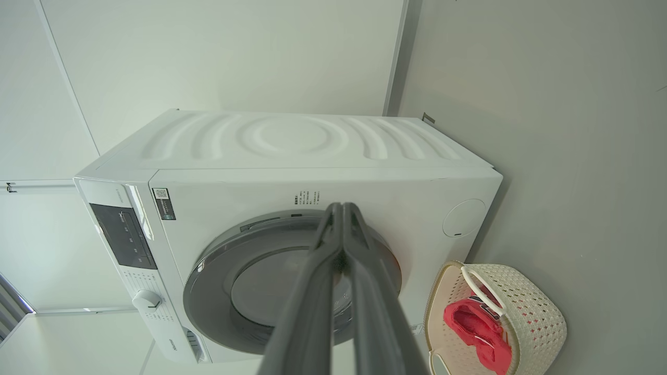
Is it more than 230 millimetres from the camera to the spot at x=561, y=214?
Yes.
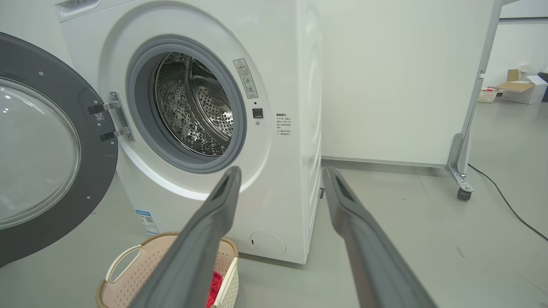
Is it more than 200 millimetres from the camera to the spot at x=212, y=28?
Yes.
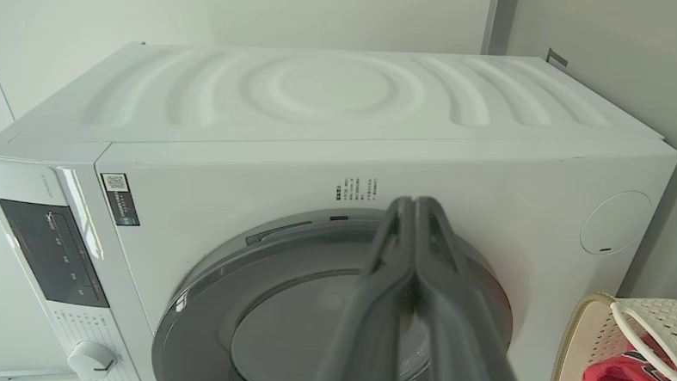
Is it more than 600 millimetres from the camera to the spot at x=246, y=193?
No.
